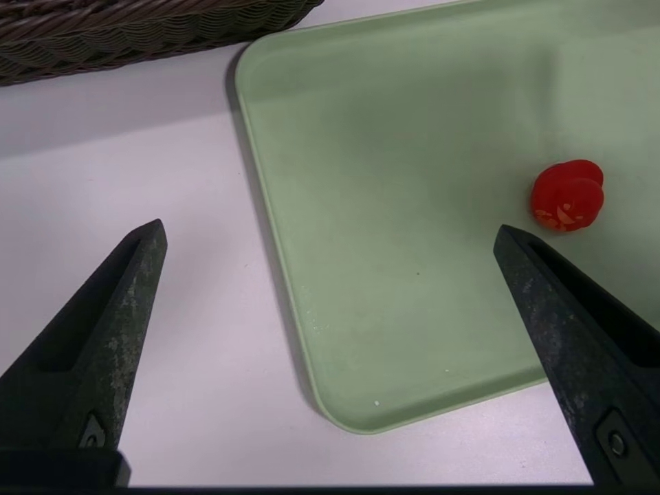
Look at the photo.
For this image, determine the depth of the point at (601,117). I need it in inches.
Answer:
13.5 inches
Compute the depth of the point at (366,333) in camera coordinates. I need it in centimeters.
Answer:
28.8 centimeters
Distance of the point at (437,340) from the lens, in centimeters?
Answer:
29.5 centimeters
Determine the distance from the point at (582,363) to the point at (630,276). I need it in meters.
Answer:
0.286 meters
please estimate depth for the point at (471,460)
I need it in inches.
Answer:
11.3 inches
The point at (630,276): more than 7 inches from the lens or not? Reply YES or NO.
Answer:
YES
